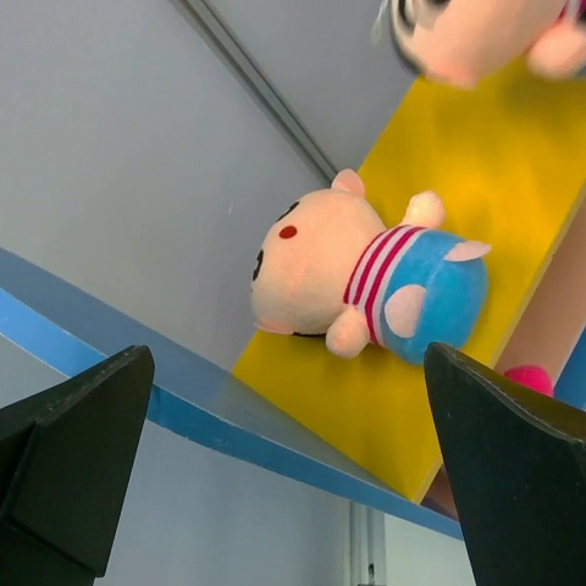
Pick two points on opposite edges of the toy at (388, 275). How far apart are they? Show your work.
Real size ≈ 14.7 cm
Opposite edges: (264, 241), (483, 301)
Size in pixels = √((483 - 264)² + (301 - 241)²) = 227 px
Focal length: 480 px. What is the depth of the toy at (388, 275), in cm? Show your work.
Distance = focal length · real size / size in pixels = 480 · 14.7 / 227 = 31.1 cm
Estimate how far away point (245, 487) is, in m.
0.50
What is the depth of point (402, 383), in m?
0.33
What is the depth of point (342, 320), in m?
0.30
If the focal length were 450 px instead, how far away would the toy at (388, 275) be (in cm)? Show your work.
Distance = focal length · real size / size in pixels = 450 · 14.7 / 227 = 29.1 cm
